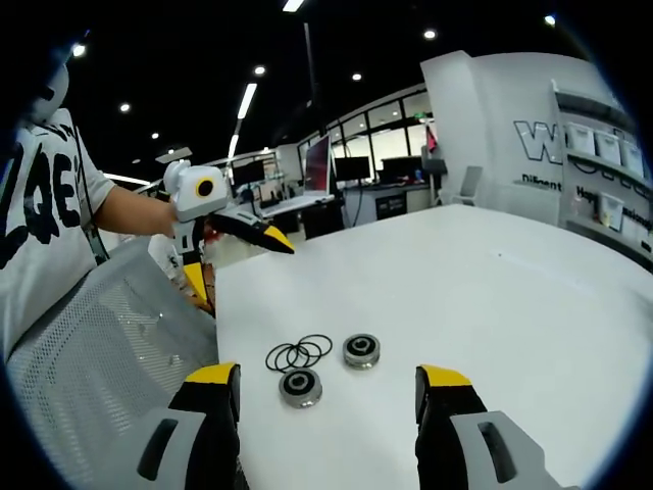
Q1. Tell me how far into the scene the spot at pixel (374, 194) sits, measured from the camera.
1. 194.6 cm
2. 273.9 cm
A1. 1

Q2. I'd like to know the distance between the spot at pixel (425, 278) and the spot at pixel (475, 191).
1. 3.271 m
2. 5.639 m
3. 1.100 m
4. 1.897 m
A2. 4

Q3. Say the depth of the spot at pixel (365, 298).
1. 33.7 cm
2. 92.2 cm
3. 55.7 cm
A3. 1

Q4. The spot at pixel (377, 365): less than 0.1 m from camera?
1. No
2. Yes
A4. 1

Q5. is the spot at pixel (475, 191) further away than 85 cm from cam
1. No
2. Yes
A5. 2

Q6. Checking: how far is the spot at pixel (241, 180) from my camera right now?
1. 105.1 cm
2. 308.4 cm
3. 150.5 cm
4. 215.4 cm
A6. 2

